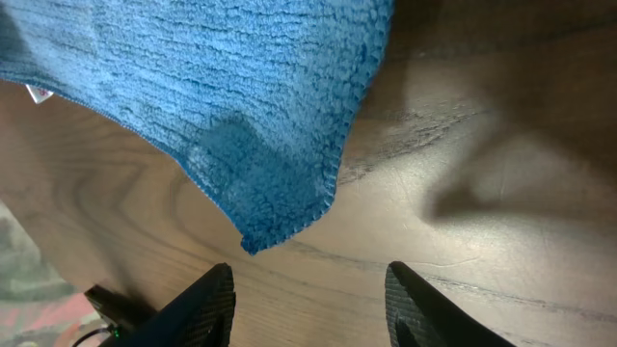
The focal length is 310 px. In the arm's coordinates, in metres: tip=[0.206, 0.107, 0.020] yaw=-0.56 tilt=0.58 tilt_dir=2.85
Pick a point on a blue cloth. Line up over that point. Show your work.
Blue cloth: pixel (232, 77)
Where the gripper would land: (355, 219)
Gap right in the picture ≈ -0.053 m
Gap up in the picture ≈ 0.047 m
Picture right, in the arm's axes = (cos(yaw), sin(yaw)) = (cos(-0.56), sin(-0.56)) = (0.847, -0.531)
Picture up, in the arm's axes = (-sin(yaw), cos(yaw)) = (0.531, 0.847)
Move = gap right × picture right + gap up × picture up = -0.053 × (0.847, -0.531) + 0.047 × (0.531, 0.847) = (-0.020, 0.068) m
Target = tip + move = (0.206, 0.107) + (-0.020, 0.068) = (0.186, 0.175) m
Length of the move = √((-0.020)² + 0.068²) = 0.071 m
Lined up already (within 0.02 m)? 0.071 ≥ 0.02, so no
